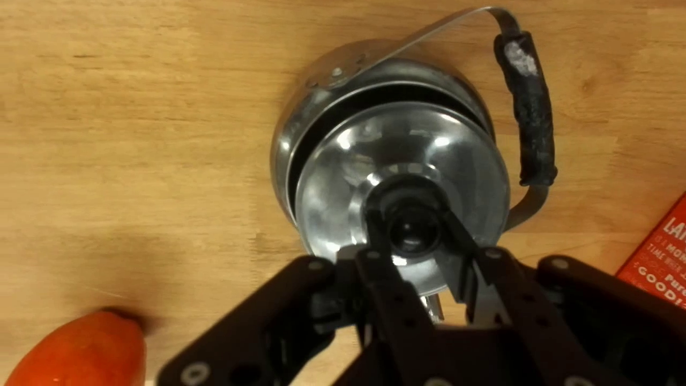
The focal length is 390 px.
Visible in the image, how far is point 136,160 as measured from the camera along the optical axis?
0.25m

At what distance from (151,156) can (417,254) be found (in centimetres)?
18.0

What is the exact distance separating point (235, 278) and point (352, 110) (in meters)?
0.19

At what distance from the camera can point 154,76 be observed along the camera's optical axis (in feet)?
0.73

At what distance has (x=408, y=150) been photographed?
0.16 meters

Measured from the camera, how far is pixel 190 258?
286mm

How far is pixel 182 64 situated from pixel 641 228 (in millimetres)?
341

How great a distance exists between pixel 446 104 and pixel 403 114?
23mm

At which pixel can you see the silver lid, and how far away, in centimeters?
(396, 152), 16.5 centimeters

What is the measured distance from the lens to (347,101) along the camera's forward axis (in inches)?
6.51

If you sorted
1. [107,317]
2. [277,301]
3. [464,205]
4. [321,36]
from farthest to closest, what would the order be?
[107,317] → [321,36] → [464,205] → [277,301]

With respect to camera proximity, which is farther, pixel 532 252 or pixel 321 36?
pixel 532 252

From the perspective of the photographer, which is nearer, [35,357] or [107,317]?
[35,357]

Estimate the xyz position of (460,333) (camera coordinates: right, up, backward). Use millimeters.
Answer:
(28, -33, -94)

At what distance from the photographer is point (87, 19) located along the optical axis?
0.675 feet

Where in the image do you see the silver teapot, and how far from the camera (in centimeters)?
(299, 116), 17.3 centimeters

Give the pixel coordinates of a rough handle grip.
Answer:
[531, 110]

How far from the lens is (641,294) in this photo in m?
0.11

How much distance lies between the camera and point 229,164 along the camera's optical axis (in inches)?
9.93

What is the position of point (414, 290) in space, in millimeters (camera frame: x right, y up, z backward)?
(18, -24, -100)

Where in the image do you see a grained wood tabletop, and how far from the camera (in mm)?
(150, 161), 248 mm
